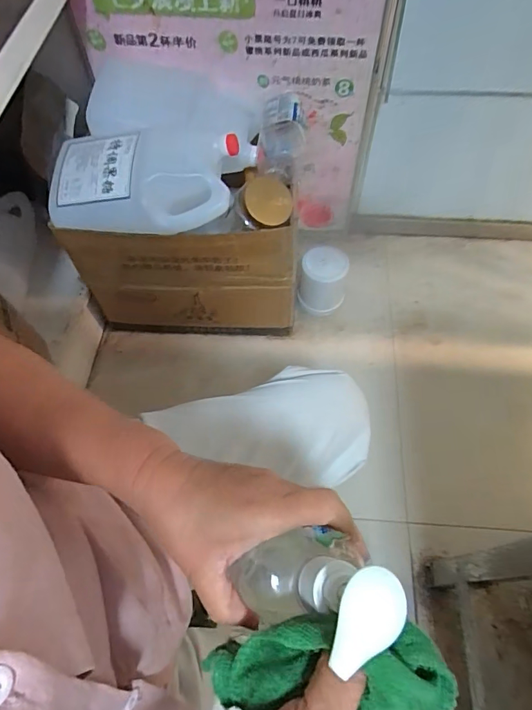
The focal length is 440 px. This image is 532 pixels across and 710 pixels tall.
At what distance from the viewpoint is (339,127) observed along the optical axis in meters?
1.000

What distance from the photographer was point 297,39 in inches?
34.27

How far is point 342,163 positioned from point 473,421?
0.691 m

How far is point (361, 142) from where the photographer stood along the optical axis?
104.7cm

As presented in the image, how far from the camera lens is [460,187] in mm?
1279

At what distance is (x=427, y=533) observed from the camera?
86.8cm

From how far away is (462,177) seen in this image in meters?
1.251

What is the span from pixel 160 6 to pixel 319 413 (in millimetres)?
827

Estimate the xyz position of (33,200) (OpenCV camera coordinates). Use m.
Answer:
(-0.548, -0.364, 1.042)

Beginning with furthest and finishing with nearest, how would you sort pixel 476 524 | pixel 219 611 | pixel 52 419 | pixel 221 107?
pixel 221 107 > pixel 476 524 > pixel 52 419 > pixel 219 611

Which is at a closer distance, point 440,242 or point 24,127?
point 24,127

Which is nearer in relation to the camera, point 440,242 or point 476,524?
point 476,524

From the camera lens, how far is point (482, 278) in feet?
3.965

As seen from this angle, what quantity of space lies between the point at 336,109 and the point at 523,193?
0.662m

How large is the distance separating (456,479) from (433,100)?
34.16 inches

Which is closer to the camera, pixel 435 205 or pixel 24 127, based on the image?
pixel 24 127

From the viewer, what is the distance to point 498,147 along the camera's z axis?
1.168 metres

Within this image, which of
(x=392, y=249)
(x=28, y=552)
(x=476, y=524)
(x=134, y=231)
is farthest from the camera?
(x=392, y=249)

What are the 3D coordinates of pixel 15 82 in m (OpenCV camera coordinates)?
(-0.381, -0.414, 0.670)

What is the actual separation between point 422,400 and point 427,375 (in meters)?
0.066

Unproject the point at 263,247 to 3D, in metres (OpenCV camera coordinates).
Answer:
(-0.004, -0.200, 0.824)

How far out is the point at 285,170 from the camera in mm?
816

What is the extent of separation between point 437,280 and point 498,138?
15.37 inches
